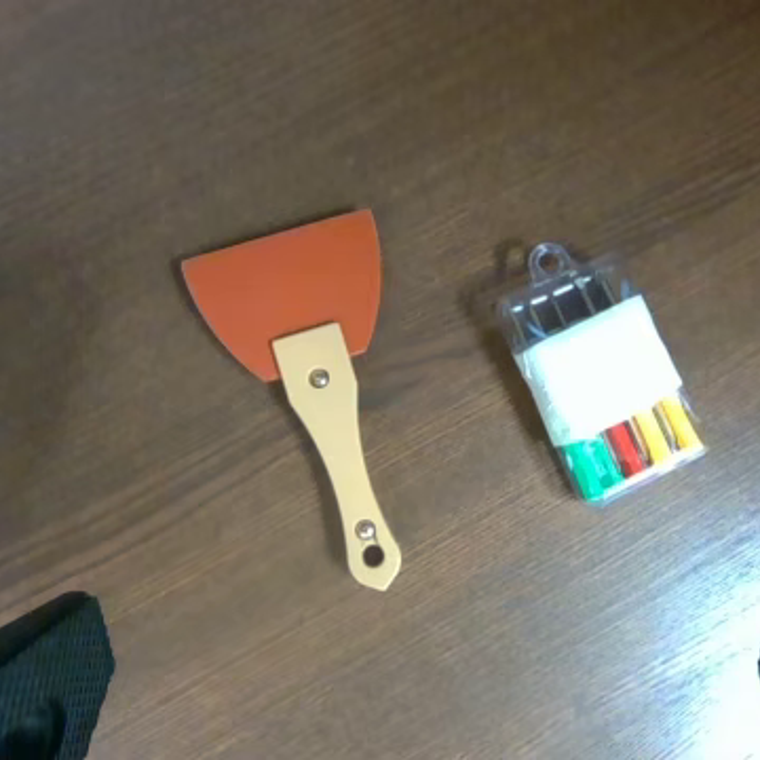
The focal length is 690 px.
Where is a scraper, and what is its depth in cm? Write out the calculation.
Position in the image: (313, 362)
Endpoints: (275, 235), (374, 588)
Apparent size = sqrt((374 - 275)**2 + (588 - 235)**2) = 367 px
Physical size ~ 18.1 cm
Distance from the camera = focal length * physical size / apparent size = 690 * 18.1 / 367 = 34.0 cm
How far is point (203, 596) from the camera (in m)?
0.330
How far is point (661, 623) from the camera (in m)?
0.341
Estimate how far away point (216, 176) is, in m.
0.364
